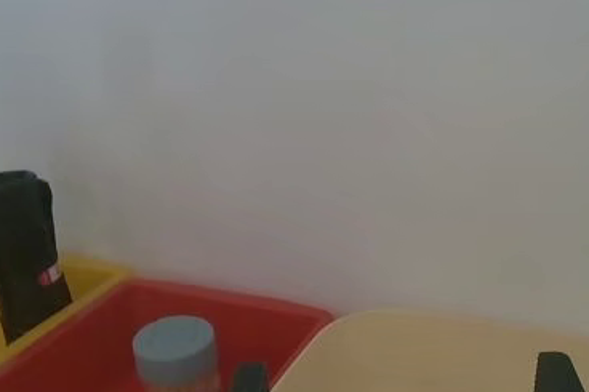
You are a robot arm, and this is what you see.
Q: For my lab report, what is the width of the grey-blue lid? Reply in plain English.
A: That'd be about 47 mm.
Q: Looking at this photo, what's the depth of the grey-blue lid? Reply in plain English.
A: The camera is 381 mm from the grey-blue lid.
